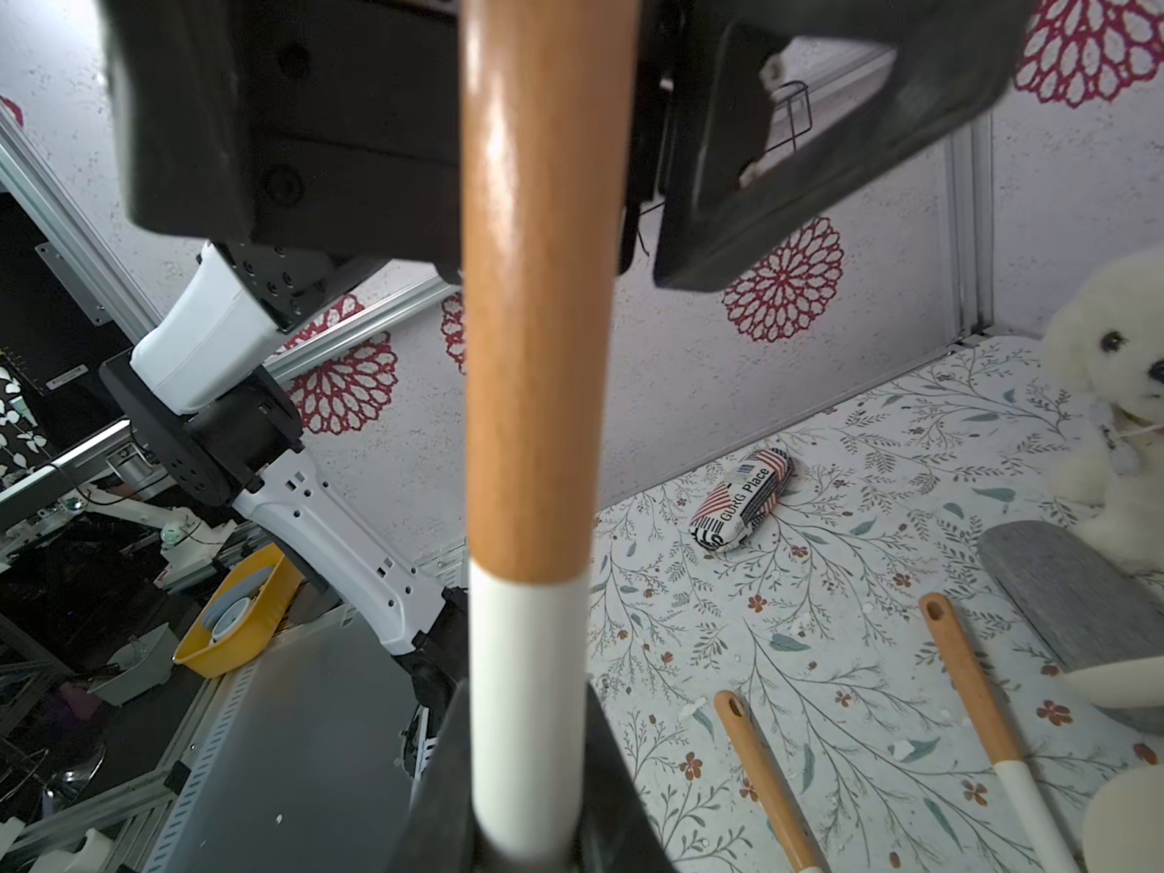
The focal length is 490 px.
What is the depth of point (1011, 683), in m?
0.364
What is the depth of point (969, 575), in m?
0.436
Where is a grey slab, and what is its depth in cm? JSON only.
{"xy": [1085, 609], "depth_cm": 35.1}
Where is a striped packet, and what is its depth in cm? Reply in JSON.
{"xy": [742, 495], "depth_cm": 57.3}
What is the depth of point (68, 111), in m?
0.551
